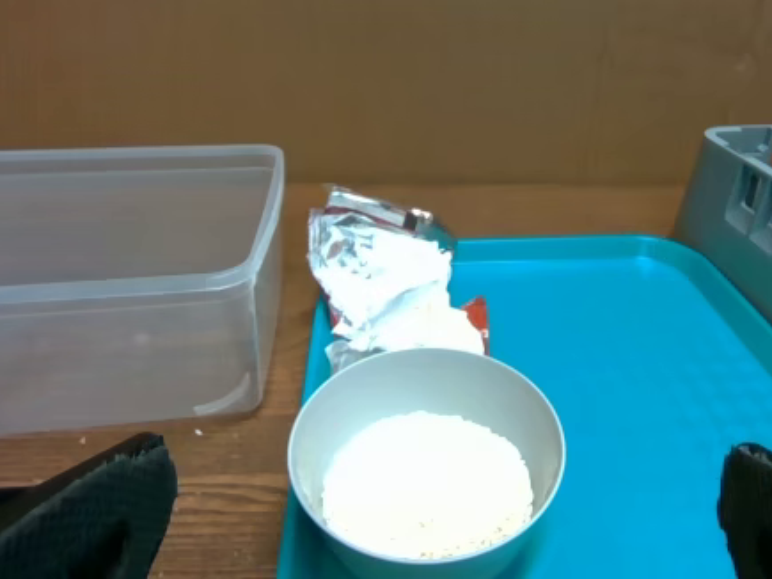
teleop check: sideways distance from claw to the foil wrapper in centimetres? Return JSON. Positive means right. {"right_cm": -4.6}
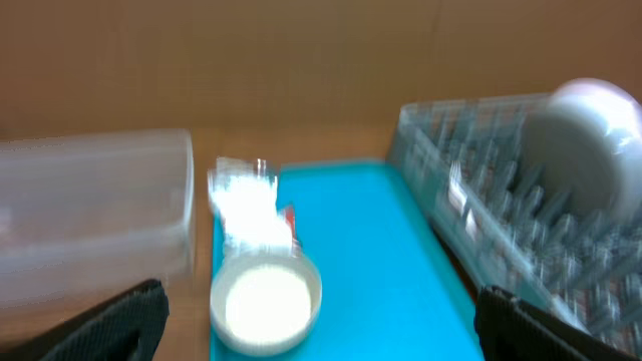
teleop check: sideways distance from claw to the foil wrapper in centimetres? Return JSON. Count right as positive. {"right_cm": -11.5}
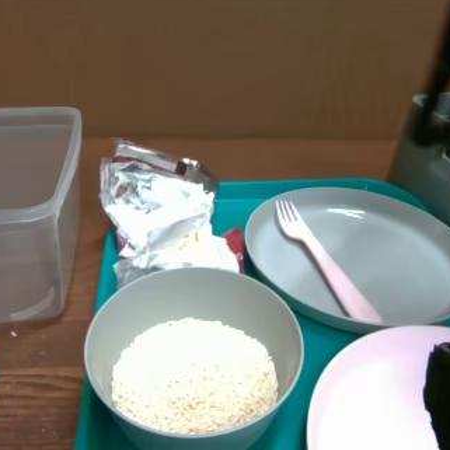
teleop check: sideways distance from claw to the bowl at pixel [199, 293] in centimetres? Return JSON. Use signs: + is right. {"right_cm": -0.8}
